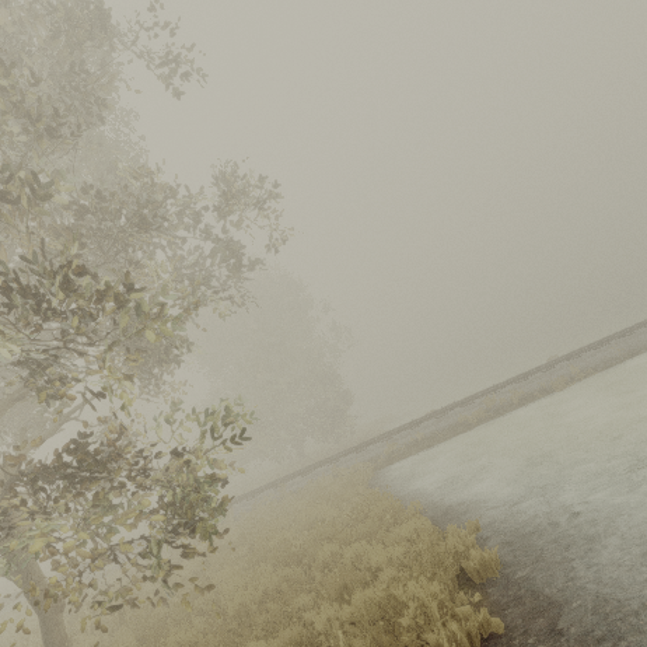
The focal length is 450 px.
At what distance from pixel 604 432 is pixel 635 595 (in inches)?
299

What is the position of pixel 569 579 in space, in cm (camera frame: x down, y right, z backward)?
(300, 287, -517)

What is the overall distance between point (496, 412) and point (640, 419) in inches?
331

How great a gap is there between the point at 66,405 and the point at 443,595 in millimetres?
8981

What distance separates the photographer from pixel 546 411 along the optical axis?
1738 centimetres

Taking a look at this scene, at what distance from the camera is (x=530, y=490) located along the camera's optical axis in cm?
871

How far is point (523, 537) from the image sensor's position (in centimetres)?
675

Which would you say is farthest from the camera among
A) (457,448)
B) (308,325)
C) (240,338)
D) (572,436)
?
(308,325)

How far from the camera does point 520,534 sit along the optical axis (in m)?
6.89

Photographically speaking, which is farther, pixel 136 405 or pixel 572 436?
pixel 136 405

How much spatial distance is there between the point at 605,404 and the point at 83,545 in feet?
49.4

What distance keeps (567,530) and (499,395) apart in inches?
593

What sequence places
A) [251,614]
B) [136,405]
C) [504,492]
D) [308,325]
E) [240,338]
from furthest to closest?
[136,405], [308,325], [240,338], [504,492], [251,614]

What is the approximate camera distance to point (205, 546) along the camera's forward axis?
15076mm

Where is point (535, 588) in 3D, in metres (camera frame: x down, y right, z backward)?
(3.16, 2.51, -5.23)

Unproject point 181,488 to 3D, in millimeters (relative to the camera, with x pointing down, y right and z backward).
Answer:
(2227, -1916, -5920)

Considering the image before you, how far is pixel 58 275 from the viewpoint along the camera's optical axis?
469cm

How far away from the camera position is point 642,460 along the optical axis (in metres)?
8.08

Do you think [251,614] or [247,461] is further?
[247,461]

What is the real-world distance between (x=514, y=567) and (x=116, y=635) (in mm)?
8115

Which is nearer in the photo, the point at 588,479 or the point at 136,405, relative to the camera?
the point at 588,479

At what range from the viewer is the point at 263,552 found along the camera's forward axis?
9324 mm
